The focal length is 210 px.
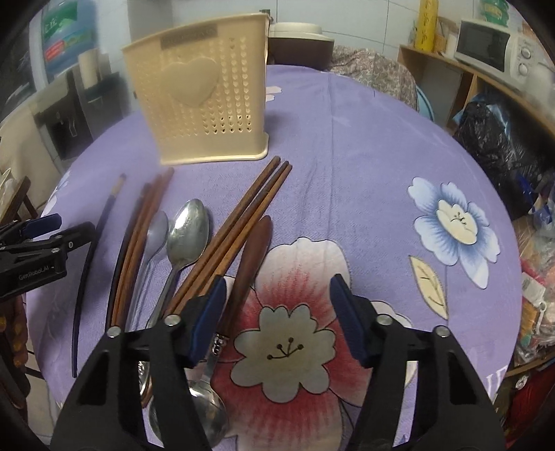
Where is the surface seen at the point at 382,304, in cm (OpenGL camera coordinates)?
(7.2, -5.6, -12.7)

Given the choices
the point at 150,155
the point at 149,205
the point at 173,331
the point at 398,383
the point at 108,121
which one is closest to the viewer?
the point at 398,383

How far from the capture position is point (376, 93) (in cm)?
40.3

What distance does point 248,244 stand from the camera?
14.9 cm

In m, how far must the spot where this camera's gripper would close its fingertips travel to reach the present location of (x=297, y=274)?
0.019

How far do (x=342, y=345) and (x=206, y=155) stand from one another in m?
0.222

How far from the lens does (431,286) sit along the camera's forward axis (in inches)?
5.19

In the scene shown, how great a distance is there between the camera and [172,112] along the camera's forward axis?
173 mm

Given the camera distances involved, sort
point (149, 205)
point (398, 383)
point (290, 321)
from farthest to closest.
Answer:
1. point (149, 205)
2. point (290, 321)
3. point (398, 383)

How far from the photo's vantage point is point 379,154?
0.772ft

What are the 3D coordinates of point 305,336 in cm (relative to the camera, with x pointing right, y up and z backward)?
(1.7, -6.9, -11.7)

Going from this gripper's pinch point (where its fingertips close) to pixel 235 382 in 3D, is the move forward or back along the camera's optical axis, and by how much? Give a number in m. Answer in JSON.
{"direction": "back", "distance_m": 0.031}

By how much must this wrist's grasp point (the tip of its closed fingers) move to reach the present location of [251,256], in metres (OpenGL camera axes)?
(-0.019, 0.014, -0.015)

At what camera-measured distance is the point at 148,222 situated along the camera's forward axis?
0.166m

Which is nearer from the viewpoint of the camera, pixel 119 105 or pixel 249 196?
pixel 249 196

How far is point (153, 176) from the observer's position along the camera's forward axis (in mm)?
211

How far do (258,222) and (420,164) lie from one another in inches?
8.90

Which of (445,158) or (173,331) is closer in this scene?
(173,331)

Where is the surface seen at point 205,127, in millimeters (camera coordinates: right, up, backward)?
(-74, 97, -192)

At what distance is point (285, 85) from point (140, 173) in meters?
0.362

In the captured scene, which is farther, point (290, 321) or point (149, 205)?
point (149, 205)

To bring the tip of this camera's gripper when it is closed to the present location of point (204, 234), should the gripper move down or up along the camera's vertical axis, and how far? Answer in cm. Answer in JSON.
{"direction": "up", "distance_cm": 2.8}

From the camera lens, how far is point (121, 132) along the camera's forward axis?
304mm

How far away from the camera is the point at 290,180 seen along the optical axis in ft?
0.663

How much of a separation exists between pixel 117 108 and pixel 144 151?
882mm

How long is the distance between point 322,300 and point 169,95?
21.9 cm

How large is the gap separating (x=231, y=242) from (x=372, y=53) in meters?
0.799
